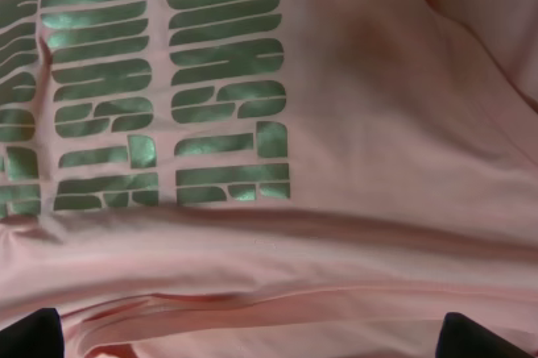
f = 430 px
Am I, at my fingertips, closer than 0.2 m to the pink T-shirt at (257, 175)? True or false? True.
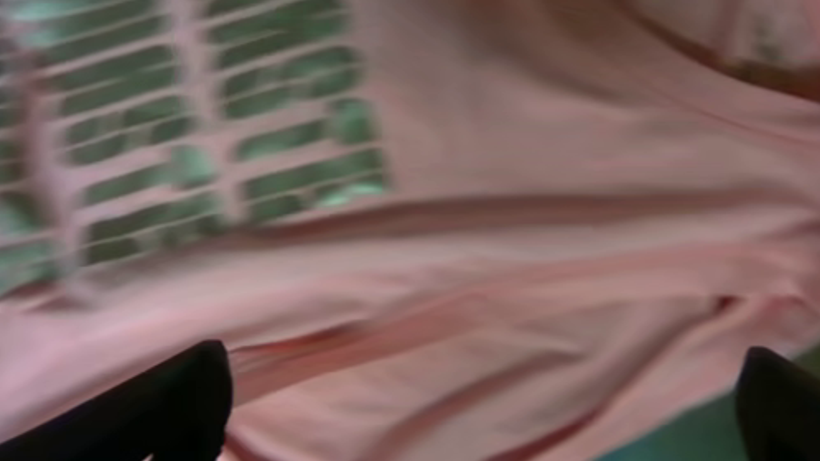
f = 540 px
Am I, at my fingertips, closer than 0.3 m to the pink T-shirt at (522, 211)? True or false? True.
